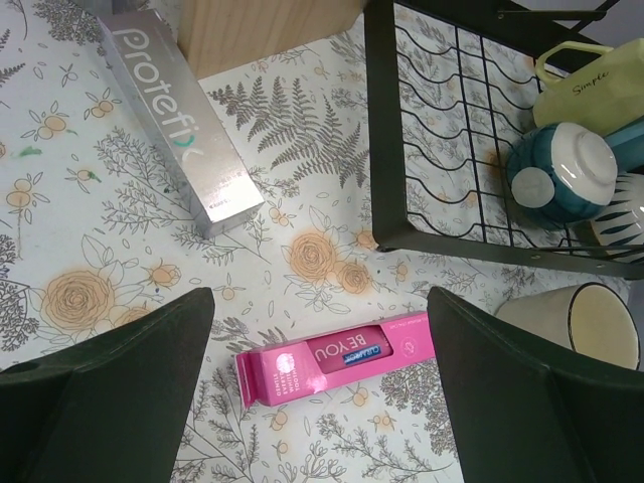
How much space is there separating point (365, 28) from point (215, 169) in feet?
0.752

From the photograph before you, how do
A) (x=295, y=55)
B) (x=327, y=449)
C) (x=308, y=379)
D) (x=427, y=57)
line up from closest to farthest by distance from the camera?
(x=308, y=379) < (x=327, y=449) < (x=295, y=55) < (x=427, y=57)

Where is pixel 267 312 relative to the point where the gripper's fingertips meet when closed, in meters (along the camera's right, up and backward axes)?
(-0.041, -0.032, -0.155)

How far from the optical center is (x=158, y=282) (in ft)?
0.916

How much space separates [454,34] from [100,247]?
1.425 ft

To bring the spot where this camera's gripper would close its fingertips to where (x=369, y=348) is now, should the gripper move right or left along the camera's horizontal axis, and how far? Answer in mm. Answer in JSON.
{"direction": "right", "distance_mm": 37}

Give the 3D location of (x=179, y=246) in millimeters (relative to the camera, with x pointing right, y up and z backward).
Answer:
(-105, 0, -292)

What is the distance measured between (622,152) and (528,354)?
494 mm

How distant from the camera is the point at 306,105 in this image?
371mm

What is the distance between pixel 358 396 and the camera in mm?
316

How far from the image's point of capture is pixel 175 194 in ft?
0.984

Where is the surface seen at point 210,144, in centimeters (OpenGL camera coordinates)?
(-7.9, 7.2, -28.1)

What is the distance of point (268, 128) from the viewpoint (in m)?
0.348

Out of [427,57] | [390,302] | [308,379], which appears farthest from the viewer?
[427,57]

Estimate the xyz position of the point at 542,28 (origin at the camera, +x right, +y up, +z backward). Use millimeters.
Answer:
(256, 252, -453)

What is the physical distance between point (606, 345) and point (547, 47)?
1.182ft

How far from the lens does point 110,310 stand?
263mm

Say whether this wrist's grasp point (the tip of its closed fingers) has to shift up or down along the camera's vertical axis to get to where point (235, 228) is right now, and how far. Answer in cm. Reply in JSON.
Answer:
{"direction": "up", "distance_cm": 3.2}

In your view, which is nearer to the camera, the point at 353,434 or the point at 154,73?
the point at 154,73

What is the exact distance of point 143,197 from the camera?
290 mm

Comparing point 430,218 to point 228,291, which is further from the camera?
point 430,218

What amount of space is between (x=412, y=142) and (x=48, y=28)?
323mm

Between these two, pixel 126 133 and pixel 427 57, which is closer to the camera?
pixel 126 133

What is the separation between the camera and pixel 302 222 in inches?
13.25

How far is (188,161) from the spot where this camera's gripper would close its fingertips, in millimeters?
171

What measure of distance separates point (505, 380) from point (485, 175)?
0.379 m

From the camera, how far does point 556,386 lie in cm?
6.7
